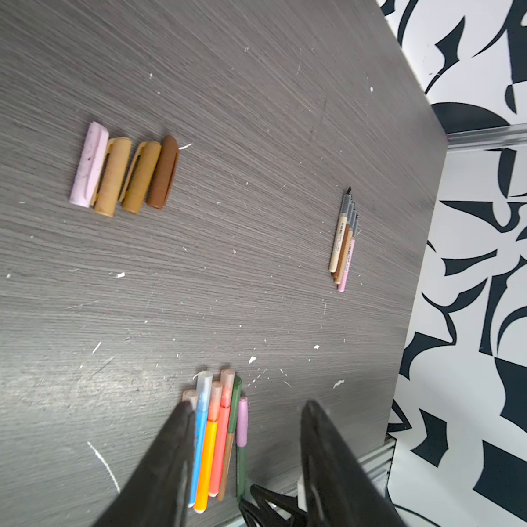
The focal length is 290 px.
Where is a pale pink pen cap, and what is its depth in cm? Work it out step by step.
Pixel: (90, 167)
Endpoints: (80, 205), (101, 125)
Size in the image = sqrt((101 - 80)^2 + (205 - 125)^2) = 83 px
Actual size ≈ 5.5 cm
Distance = focal length * actual size / size in the image = 290 * 5.5 / 83 = 19.2 cm
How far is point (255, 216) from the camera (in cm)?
33.6
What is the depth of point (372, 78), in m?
0.467
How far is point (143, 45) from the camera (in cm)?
23.4
